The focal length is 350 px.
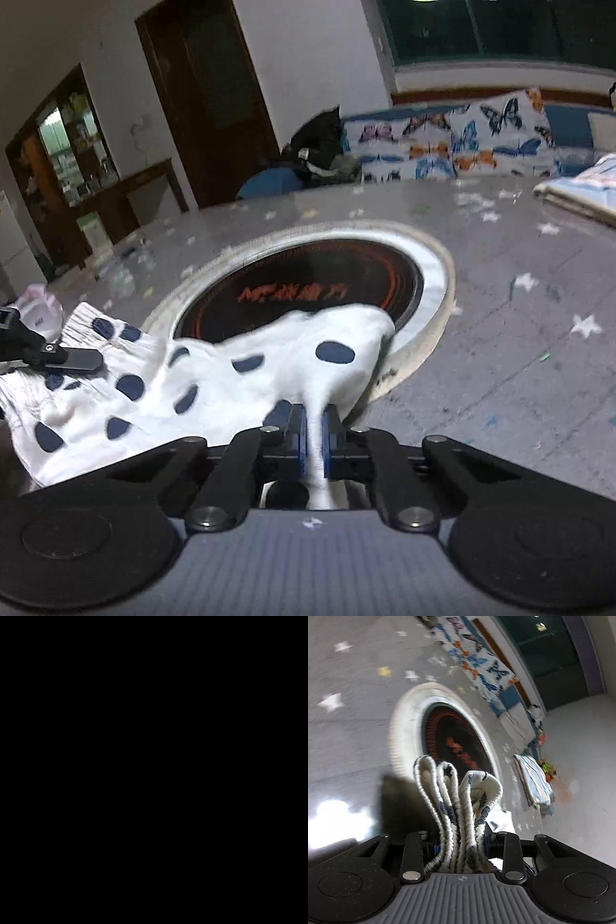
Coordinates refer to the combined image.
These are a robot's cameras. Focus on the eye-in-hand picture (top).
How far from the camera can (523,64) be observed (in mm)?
1529

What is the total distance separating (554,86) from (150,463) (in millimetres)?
2577

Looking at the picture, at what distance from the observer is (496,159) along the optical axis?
4.553 ft

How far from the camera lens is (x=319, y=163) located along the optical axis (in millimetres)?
1537

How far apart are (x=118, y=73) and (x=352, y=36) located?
1826 mm

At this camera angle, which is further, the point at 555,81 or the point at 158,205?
the point at 158,205

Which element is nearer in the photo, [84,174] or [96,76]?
[96,76]

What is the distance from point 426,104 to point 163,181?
1.924 metres

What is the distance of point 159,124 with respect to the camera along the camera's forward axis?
2198 millimetres

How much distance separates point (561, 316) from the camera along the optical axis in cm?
19.2

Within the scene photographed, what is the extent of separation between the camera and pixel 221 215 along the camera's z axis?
62.3 cm

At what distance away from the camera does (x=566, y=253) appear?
0.821ft

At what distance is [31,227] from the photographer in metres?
3.224

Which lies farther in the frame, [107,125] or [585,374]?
[107,125]

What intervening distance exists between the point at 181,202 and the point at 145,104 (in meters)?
0.859

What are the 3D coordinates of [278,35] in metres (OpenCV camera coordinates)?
(-0.174, -1.597, 1.610)

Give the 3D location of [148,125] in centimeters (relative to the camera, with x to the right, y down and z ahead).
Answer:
(-119.5, -140.0, 221.7)
